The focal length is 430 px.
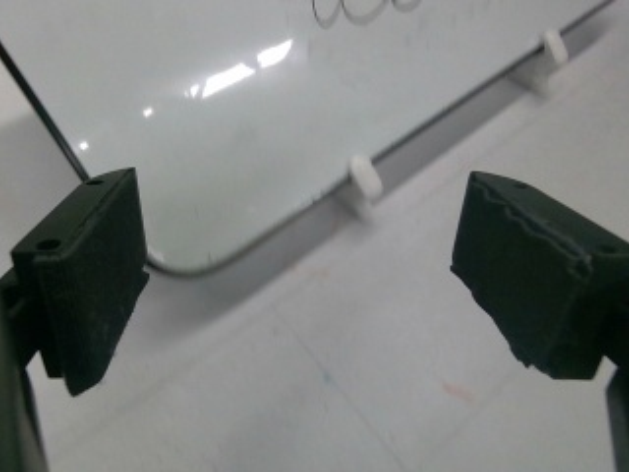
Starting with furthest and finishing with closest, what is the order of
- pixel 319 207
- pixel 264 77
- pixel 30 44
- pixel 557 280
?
pixel 319 207
pixel 264 77
pixel 30 44
pixel 557 280

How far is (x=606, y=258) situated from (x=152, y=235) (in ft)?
0.494

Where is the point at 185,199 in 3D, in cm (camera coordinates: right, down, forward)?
(-5.5, -1.5, 17.8)

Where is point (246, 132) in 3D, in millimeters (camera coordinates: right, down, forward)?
(-31, -46, 191)

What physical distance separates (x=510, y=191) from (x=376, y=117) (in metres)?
0.139

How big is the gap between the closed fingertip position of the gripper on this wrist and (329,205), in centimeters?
13.9

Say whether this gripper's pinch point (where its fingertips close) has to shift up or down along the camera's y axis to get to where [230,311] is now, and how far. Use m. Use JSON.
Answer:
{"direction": "down", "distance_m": 0.042}

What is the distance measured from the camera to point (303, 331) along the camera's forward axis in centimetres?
20.4

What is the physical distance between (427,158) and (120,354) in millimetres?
205

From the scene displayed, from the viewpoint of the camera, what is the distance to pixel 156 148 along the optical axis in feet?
0.563

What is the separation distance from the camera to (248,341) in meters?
0.199

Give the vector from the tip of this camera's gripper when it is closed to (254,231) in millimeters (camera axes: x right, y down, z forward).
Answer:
(-22, 2, 86)

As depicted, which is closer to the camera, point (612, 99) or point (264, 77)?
point (264, 77)

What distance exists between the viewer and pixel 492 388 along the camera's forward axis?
0.196 m

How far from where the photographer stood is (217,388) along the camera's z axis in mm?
186

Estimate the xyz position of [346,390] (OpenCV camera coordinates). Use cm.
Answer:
(1.4, 6.8, 19.0)

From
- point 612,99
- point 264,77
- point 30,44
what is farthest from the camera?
point 612,99

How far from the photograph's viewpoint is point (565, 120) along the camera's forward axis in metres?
0.294

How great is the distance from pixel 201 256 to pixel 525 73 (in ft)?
0.843

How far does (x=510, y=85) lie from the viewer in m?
0.311

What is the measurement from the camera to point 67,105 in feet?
0.510

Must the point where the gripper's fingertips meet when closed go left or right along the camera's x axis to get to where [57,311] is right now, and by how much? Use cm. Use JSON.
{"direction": "left", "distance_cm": 3.8}

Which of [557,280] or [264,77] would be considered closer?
[557,280]

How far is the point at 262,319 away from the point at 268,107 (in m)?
0.100

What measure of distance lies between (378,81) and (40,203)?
201mm

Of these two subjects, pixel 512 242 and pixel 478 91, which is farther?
pixel 478 91

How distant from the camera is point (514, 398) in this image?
195mm
